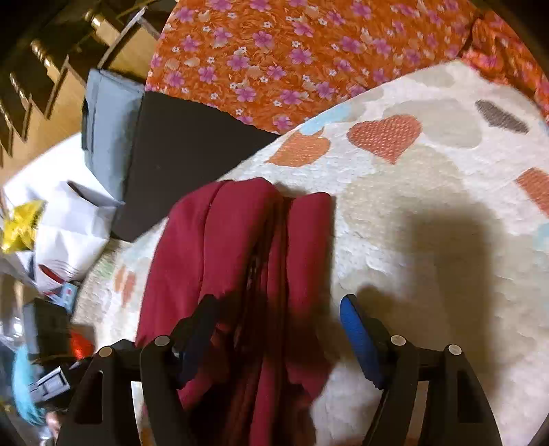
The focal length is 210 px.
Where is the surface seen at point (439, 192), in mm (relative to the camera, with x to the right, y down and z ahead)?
(132, -40, 127)

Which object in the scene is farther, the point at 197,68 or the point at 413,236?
the point at 197,68

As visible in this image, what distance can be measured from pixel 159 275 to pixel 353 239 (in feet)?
0.579

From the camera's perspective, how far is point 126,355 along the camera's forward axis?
64mm

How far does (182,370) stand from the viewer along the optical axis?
0.063 meters

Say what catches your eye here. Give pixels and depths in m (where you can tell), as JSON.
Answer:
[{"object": "garment", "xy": [240, 247], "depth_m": 0.142}, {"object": "dark cushion", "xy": [185, 154], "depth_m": 0.370}, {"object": "grey bag", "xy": [106, 120]}]

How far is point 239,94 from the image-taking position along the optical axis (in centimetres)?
28.3

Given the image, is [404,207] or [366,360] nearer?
[366,360]

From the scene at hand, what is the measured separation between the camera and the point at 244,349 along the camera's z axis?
12.1cm

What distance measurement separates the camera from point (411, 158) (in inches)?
6.08

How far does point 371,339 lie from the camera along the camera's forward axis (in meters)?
0.073

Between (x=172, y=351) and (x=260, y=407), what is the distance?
74 mm

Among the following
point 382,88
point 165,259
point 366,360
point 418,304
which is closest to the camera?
point 366,360

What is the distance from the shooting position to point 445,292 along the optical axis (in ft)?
0.325

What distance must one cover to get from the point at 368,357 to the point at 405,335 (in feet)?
0.174

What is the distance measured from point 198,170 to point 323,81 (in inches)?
11.65

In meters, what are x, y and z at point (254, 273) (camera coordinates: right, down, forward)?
(-0.014, 0.022, 0.143)

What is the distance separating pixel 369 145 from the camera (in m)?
0.193
